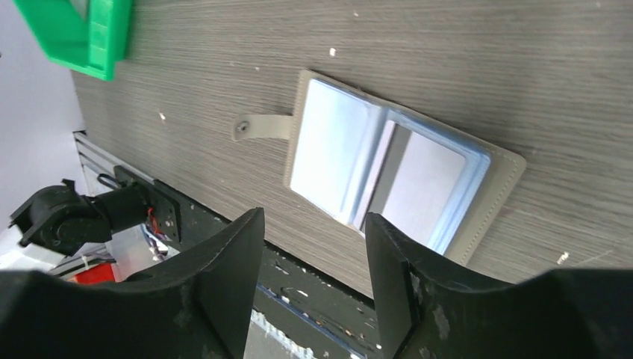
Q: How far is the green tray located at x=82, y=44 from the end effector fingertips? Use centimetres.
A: 43.7 cm.
